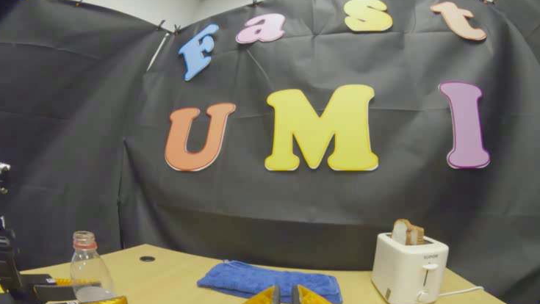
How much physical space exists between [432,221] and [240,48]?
104.3 cm

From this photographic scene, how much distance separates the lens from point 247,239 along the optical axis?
2.301ft

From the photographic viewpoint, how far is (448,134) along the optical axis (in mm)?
531

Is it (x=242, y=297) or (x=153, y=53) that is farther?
(x=153, y=53)

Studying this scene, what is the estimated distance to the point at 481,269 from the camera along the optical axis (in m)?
0.399

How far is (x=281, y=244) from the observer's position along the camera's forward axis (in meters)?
0.666

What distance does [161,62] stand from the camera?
1.179m

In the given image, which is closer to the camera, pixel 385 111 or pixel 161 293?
pixel 161 293

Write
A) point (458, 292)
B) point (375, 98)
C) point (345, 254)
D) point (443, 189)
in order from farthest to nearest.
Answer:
point (375, 98), point (345, 254), point (443, 189), point (458, 292)

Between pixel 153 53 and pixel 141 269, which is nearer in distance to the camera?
pixel 141 269

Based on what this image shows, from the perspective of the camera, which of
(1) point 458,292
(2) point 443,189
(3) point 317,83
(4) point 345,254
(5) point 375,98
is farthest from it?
(3) point 317,83

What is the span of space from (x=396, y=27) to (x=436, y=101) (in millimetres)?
409

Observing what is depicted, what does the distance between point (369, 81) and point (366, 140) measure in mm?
232

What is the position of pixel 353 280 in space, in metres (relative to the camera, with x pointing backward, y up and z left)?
(-0.529, -0.393, -0.226)

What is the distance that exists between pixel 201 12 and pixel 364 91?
1.399 metres

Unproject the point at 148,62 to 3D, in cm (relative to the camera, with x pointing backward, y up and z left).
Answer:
(-116.9, 62.0, 71.7)

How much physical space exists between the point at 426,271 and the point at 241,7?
150.3cm

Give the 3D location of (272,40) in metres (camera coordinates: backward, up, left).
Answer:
(-0.922, 0.553, 0.001)

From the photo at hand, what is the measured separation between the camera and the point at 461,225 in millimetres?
477

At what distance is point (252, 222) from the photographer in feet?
2.301

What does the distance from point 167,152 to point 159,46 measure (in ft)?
2.870

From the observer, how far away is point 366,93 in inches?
26.73

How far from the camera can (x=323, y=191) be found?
25.81 inches
